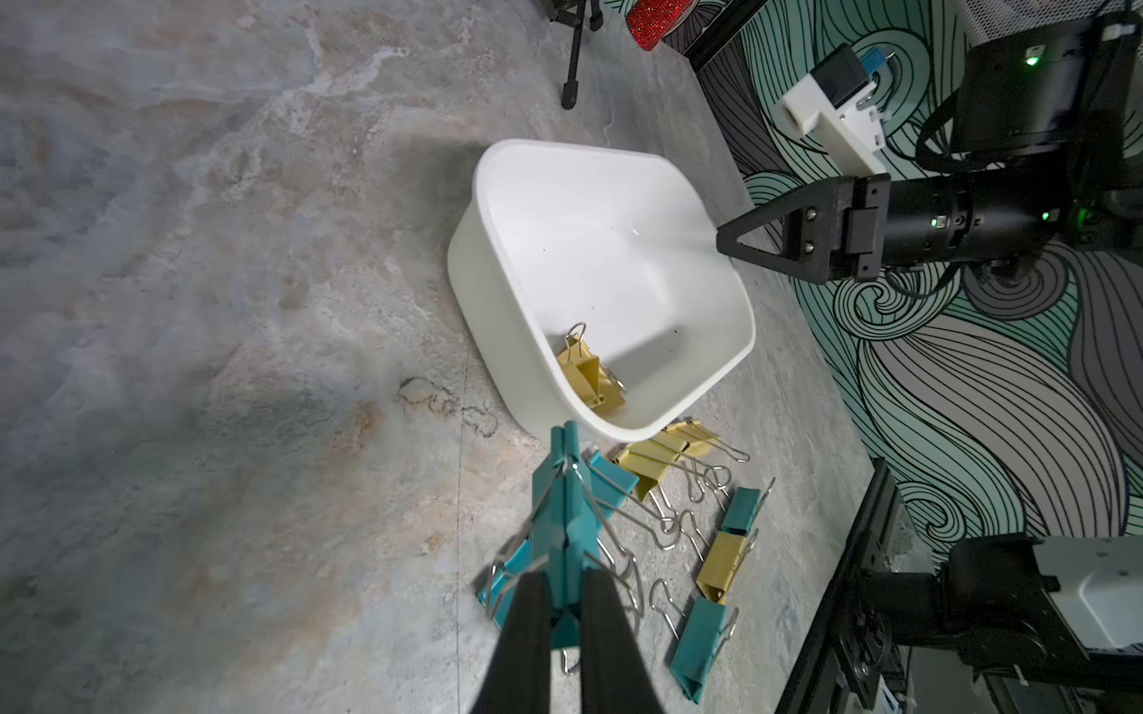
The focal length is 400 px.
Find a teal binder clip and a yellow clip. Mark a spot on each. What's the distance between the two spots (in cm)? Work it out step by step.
Teal binder clip: pixel (704, 635), depth ~ 25.2 cm
Yellow clip: pixel (732, 546), depth ~ 29.7 cm
Offset in the image plane ~ 4.9 cm
Depth offset = 29.7 - 25.2 = 4.5 cm
Straight-line distance = sqrt(offset in the image plane**2 + depth offset**2) = sqrt(4.9**2 + 4.5**2) = 6.7 cm
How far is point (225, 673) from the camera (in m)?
0.131
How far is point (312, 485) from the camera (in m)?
0.163
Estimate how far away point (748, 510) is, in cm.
32.1
